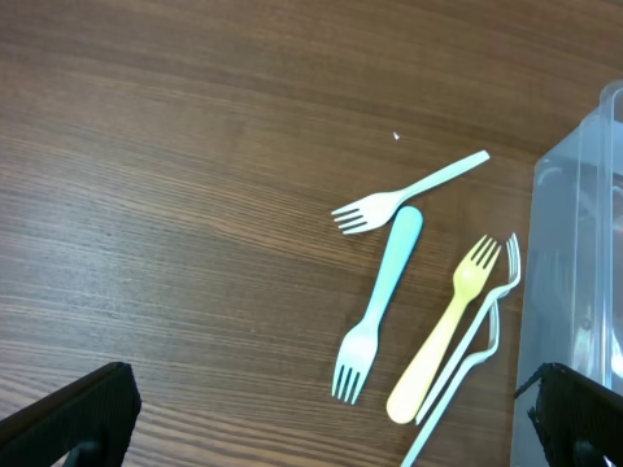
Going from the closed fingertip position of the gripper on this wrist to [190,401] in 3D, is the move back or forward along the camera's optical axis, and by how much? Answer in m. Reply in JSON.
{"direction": "forward", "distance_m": 0.187}

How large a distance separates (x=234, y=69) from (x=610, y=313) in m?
0.335

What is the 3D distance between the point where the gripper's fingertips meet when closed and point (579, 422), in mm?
49

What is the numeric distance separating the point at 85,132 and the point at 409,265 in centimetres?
27.1

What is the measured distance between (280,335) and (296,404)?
1.87 inches

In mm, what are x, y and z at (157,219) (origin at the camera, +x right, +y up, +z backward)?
(-112, 10, -318)

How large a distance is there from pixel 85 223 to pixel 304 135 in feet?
0.586

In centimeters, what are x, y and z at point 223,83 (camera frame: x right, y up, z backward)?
(-7.3, 12.7, -36.1)

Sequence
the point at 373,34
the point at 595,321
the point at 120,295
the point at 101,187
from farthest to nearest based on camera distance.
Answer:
the point at 373,34 > the point at 101,187 > the point at 120,295 > the point at 595,321

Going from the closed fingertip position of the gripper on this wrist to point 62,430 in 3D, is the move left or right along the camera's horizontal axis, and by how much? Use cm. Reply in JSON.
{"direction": "left", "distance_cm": 4.7}

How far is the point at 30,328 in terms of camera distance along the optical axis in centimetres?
28.5

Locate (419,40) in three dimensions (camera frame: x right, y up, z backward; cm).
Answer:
(10.6, 18.8, -40.3)

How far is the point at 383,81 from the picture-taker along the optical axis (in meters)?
0.383

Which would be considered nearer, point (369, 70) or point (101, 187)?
point (101, 187)

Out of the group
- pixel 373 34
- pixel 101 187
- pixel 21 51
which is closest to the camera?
pixel 101 187

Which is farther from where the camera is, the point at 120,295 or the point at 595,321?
the point at 120,295

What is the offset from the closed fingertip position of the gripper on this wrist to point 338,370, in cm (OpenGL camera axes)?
(1.4, -6.3, -20.2)

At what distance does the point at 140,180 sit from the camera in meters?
0.326

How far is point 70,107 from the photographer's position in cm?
33.8

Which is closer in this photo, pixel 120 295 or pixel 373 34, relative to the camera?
pixel 120 295

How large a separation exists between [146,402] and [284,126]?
230 millimetres

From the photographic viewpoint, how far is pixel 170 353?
11.40 inches

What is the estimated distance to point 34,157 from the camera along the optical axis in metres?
0.322

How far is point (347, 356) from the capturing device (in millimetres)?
298

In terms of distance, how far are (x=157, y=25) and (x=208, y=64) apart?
0.058 m

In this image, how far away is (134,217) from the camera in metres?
0.316

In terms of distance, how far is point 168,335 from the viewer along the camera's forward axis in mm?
293
